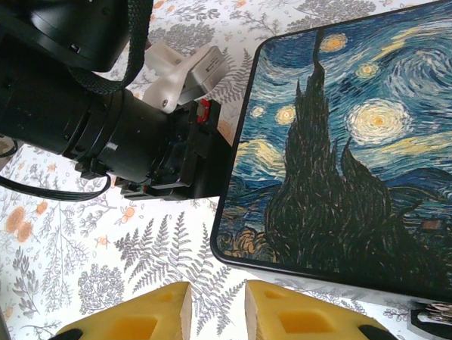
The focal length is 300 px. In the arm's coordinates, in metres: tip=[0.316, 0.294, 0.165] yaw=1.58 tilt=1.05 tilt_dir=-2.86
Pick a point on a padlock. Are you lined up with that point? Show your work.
Padlock: pixel (433, 315)
Spot straight below the gripper: (274, 316)
Error right in the picture ≈ 0.070 m
Error up in the picture ≈ -0.002 m
Picture right, in the arm's axes = (cos(yaw), sin(yaw)) = (cos(1.58), sin(1.58)) = (-0.009, 1.000)
Picture up, in the arm's axes = (-sin(yaw), cos(yaw)) = (-1.000, -0.009)
Move = error right * picture right + error up * picture up = 0.070 * (-0.009, 1.000) + (-0.002) * (-1.000, -0.009) = (0.001, 0.070) m
Goal = tip + move = (0.316, 0.294) + (0.001, 0.070) = (0.317, 0.364) m
Distance to move = sqrt(0.001^2 + 0.070^2) = 0.070 m
Lined up (within 0.02 m)? 0.070 >= 0.02, so no
